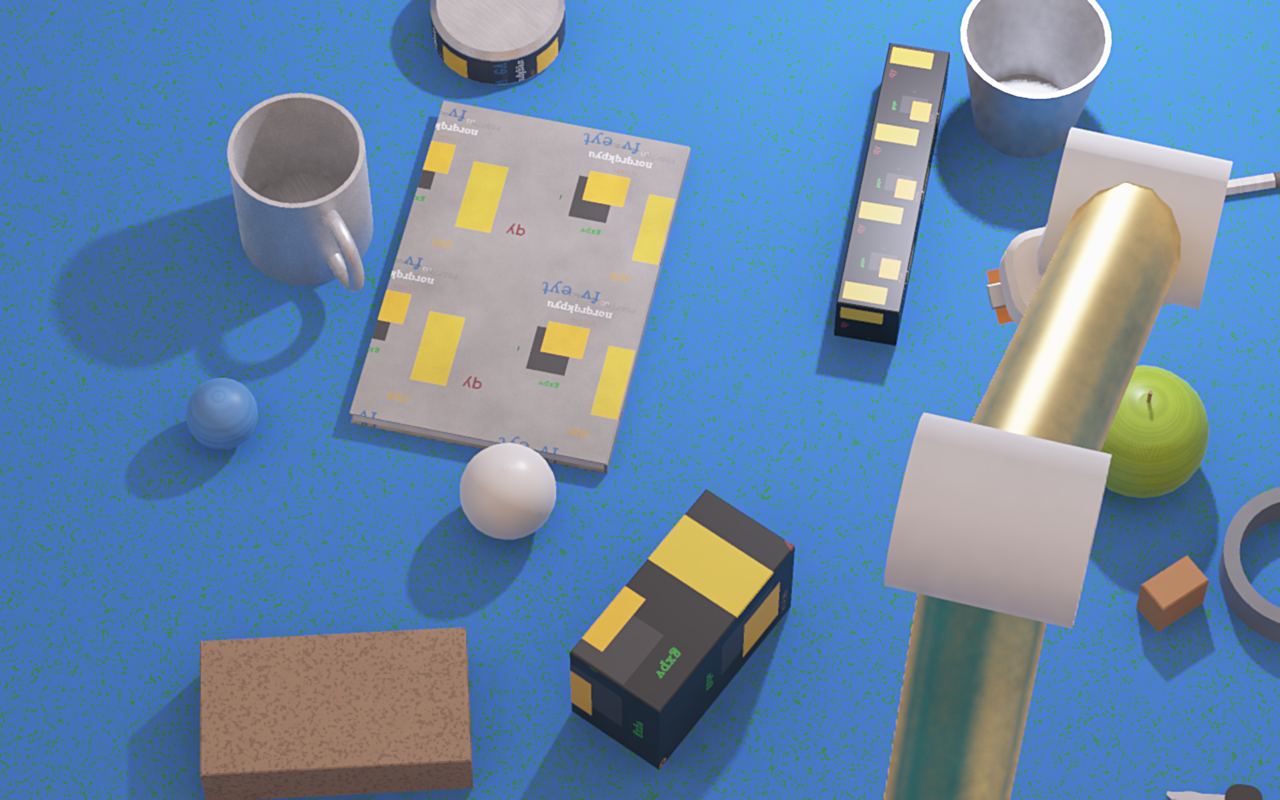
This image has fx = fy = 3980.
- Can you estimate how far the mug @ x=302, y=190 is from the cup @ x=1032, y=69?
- 1.5 feet
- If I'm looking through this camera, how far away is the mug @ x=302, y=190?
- 8.1 feet
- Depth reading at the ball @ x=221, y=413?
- 7.7 feet
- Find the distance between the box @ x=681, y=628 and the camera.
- 7.3 feet
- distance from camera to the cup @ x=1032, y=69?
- 8.2 feet
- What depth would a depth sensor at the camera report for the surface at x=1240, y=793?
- 7.4 feet
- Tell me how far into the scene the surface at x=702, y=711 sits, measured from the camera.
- 7.5 feet
